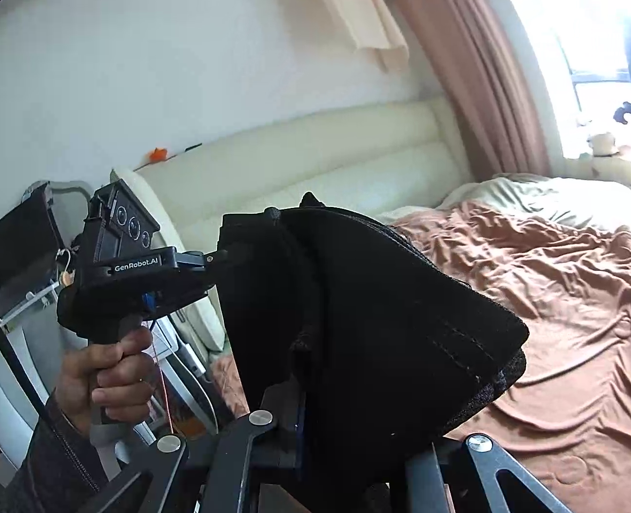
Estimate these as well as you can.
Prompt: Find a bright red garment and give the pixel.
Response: No bright red garment in view, so I can't say.

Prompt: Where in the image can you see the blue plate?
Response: This image doesn't seem to have a blue plate in it.

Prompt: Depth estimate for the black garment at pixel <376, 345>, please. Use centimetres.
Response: 8.5 centimeters

